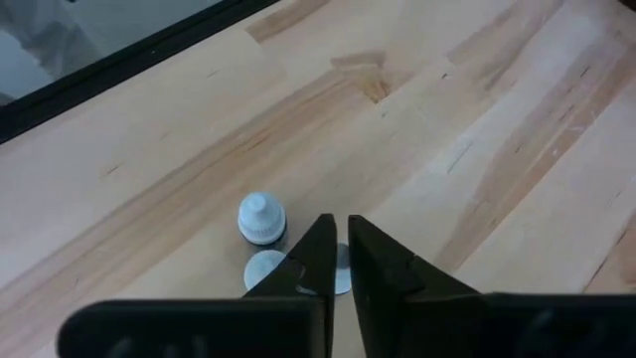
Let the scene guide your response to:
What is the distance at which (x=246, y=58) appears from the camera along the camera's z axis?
18.9 cm

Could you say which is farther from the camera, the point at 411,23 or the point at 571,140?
the point at 411,23

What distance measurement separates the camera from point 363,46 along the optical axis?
200 millimetres

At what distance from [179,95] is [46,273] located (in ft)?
0.335

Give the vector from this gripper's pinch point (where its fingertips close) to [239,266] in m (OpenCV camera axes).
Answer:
(-0.044, 0.020, 0.034)

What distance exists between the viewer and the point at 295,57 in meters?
0.192

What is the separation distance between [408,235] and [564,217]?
8.5cm

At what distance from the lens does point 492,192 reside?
0.168 m

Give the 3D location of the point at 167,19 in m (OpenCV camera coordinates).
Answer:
(-0.090, -0.097, 0.196)

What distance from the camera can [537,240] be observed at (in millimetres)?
159

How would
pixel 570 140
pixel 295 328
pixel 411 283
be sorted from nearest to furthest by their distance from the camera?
pixel 295 328 → pixel 411 283 → pixel 570 140

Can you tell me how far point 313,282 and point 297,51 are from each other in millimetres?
163

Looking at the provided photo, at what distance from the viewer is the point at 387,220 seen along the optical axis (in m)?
0.157

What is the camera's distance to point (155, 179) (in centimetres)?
15.6

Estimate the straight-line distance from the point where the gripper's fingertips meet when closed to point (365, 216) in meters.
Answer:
0.050

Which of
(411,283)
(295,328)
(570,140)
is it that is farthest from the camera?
(570,140)

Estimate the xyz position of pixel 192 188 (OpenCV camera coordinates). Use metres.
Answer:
(-0.059, 0.005, 0.156)

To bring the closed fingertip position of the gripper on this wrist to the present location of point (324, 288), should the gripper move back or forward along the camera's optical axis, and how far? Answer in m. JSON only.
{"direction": "back", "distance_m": 0.047}

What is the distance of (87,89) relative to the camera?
0.173 metres

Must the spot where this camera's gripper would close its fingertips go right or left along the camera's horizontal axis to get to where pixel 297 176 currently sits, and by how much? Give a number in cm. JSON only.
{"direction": "left", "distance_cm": 1.9}

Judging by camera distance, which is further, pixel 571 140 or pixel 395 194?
pixel 571 140

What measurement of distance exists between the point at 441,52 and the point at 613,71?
11.6 centimetres

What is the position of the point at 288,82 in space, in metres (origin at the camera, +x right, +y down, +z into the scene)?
(-0.015, -0.055, 0.185)

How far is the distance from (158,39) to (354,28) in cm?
11.9

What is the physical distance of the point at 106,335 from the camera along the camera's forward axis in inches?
1.34

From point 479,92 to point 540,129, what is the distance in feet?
0.131

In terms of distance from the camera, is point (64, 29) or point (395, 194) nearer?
point (395, 194)
